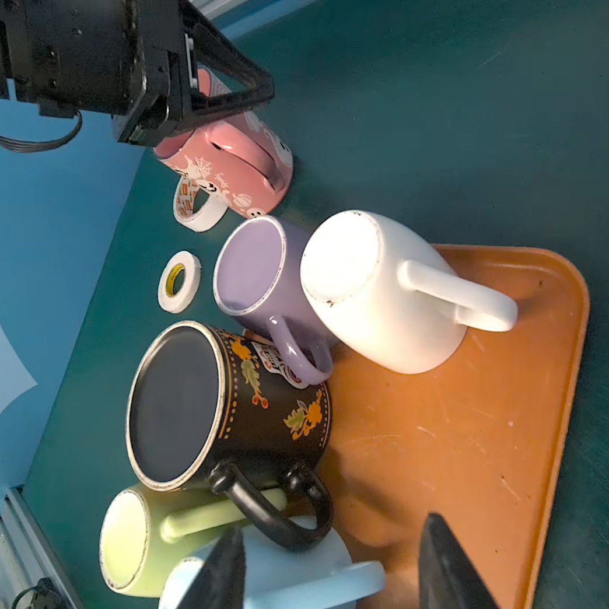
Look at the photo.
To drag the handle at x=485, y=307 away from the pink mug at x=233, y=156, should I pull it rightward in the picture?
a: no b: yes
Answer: b
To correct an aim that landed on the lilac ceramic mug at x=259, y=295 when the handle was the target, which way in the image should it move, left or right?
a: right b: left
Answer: a
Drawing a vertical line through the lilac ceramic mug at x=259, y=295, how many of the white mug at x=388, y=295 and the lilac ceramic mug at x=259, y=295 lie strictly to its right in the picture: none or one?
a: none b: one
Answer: b
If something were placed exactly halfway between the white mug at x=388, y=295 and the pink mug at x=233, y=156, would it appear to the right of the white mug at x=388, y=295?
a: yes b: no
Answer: b
